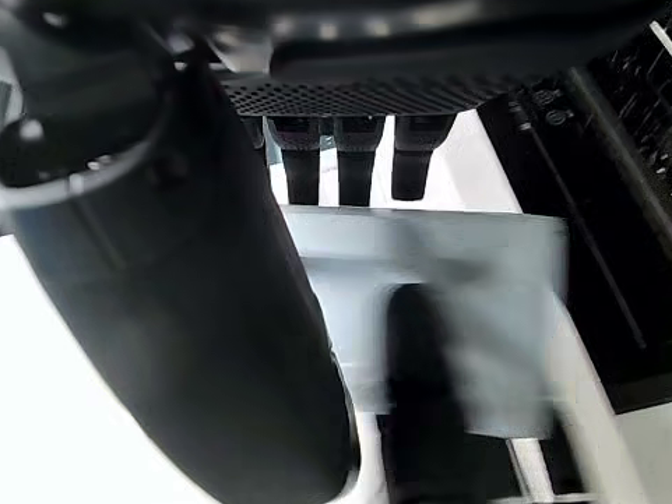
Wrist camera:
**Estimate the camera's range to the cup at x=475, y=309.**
12.5 cm

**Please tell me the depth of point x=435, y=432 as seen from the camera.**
9.8 cm

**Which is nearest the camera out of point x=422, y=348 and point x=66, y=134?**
Point x=66, y=134

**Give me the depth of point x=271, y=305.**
6.2 cm

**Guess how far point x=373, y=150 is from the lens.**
12.9 cm

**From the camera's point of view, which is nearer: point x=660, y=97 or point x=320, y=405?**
Point x=320, y=405

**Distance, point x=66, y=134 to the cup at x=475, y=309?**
11.0 cm

